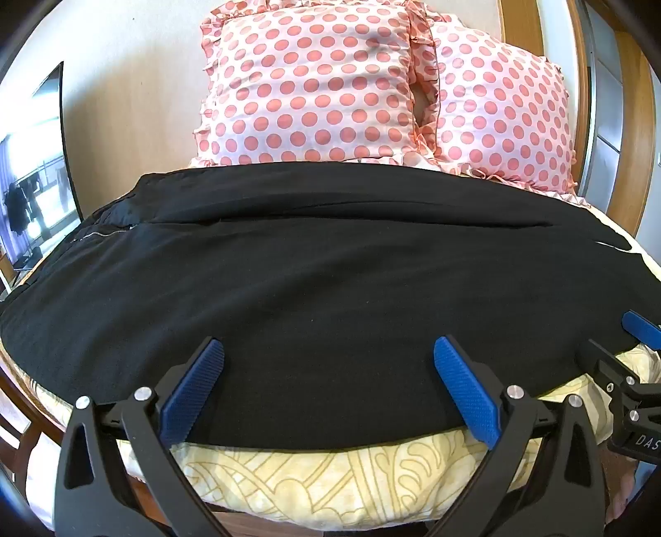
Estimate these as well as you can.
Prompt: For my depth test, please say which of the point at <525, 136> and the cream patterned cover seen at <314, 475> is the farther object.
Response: I think the point at <525, 136>.

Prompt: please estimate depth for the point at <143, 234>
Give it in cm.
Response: The point at <143, 234> sits about 19.7 cm away.

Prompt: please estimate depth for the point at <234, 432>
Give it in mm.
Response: Its depth is about 82 mm.

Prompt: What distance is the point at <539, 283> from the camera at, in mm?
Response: 150 mm or so.

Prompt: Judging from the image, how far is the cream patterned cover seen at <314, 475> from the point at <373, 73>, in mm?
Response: approx 538 mm

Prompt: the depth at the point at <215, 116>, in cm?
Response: 40.7 cm, roughly.

